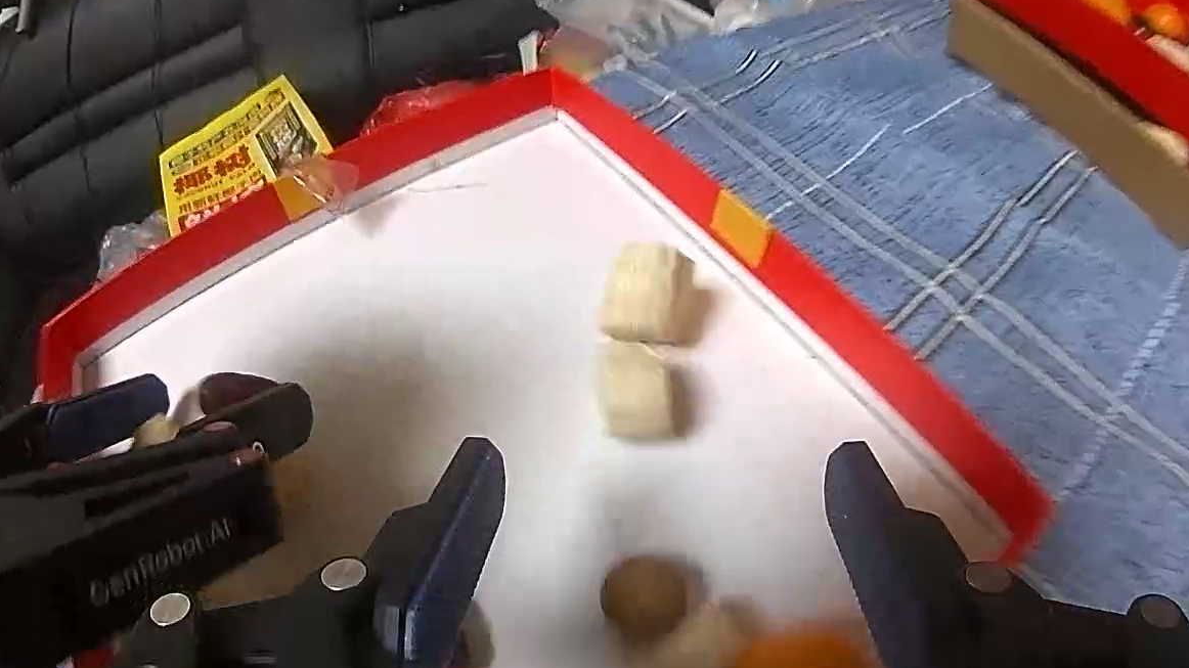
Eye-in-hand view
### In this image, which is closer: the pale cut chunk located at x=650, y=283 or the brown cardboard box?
pale cut chunk

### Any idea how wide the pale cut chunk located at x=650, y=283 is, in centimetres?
2.6

